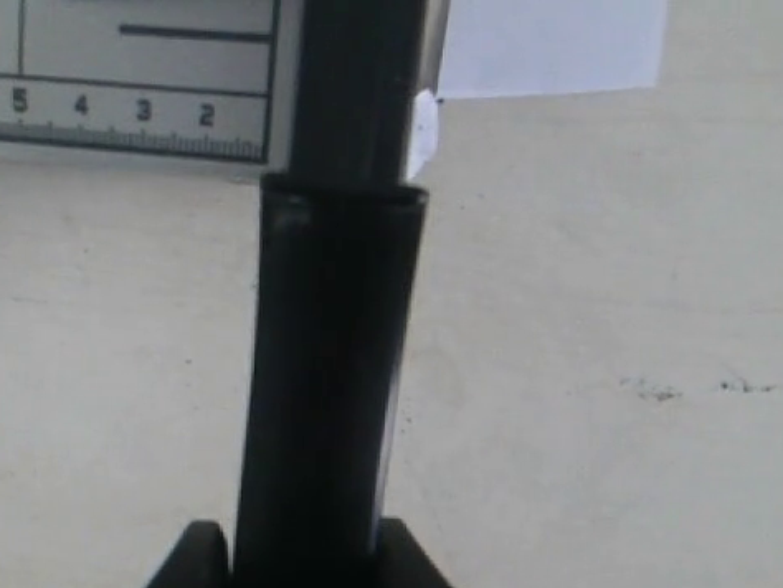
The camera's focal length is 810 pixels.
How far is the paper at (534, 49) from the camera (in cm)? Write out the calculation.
Real size ~ 3.8 cm
Opposite edges: (445, 49), (661, 49)
Apparent size = 661 - 445 = 216 px
Distance = focal length * real size / apparent size = 810 * 3.8 / 216 = 14.2 cm
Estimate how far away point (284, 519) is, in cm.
9.9
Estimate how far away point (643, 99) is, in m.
0.149
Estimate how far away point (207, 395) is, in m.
0.173
